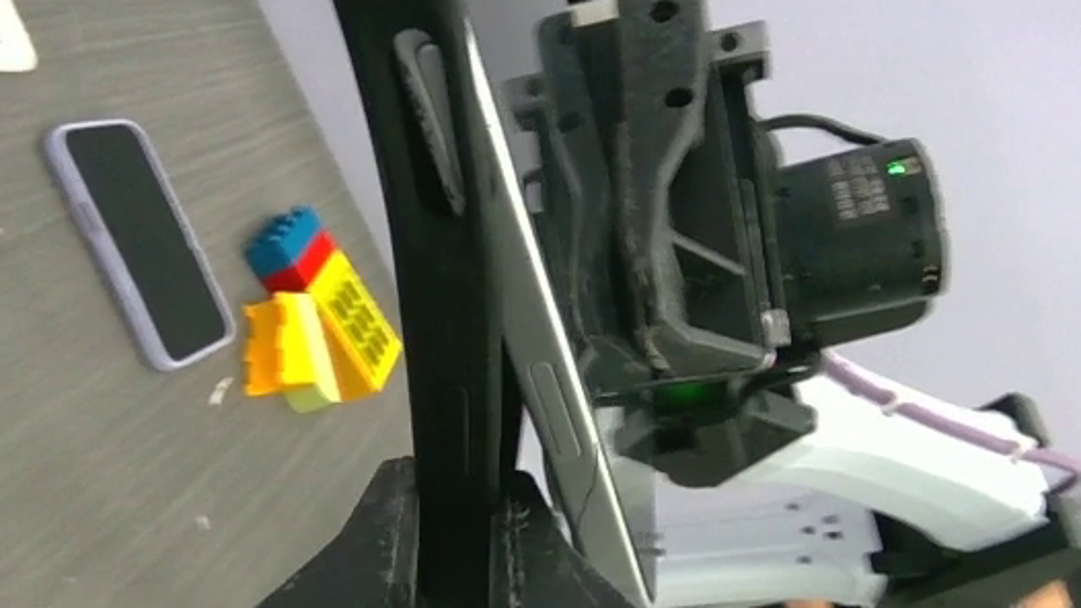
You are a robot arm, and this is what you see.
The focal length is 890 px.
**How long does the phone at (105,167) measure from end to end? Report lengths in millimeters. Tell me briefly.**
Measured end to end, the phone at (105,167) is approximately 153 millimeters.

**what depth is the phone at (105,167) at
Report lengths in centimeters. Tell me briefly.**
The distance between the lens and the phone at (105,167) is 51.9 centimeters.

